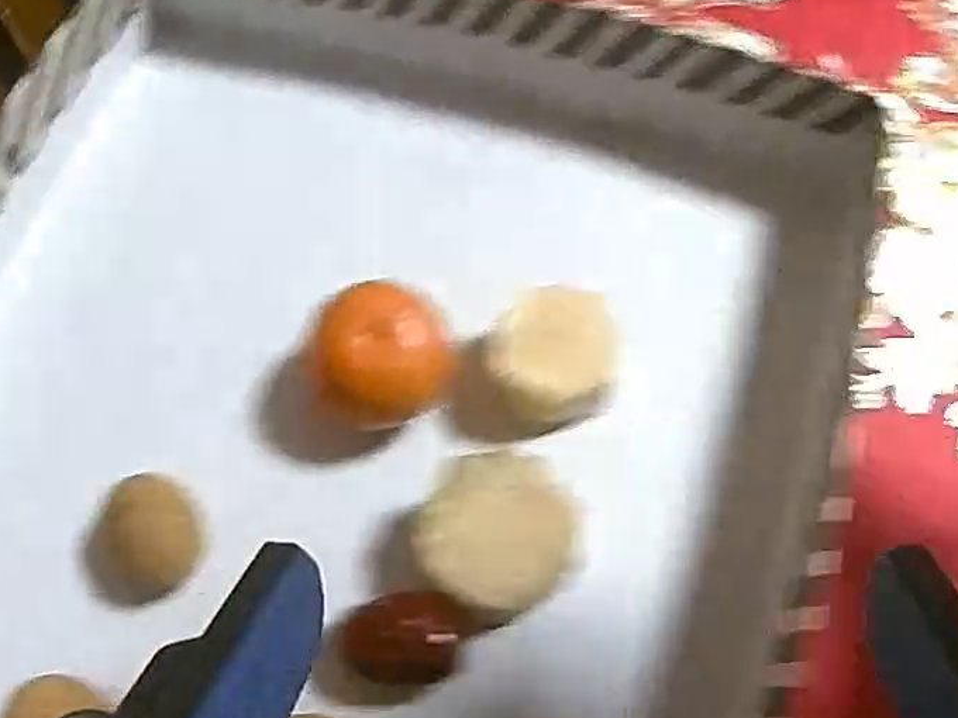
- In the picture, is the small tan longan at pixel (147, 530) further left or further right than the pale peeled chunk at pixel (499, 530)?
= left
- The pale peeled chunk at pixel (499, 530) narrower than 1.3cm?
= No.
